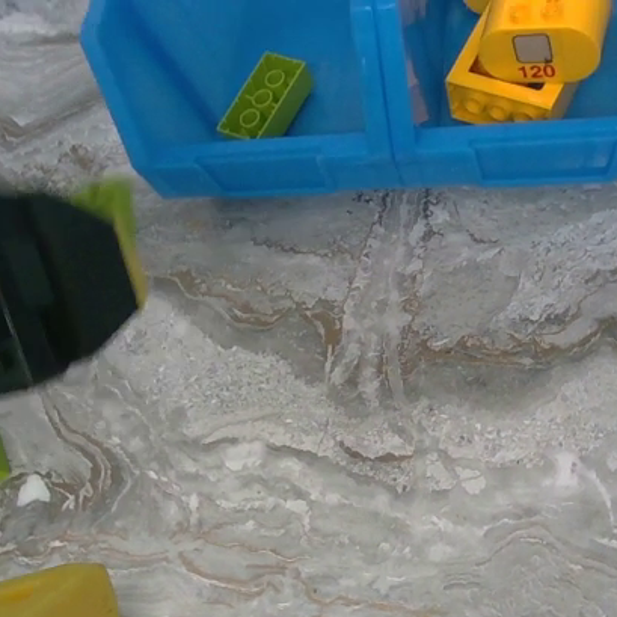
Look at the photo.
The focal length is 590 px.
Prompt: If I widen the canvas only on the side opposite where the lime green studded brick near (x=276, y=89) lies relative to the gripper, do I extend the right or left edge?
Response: right

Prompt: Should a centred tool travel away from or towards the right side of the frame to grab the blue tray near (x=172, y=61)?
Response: away from

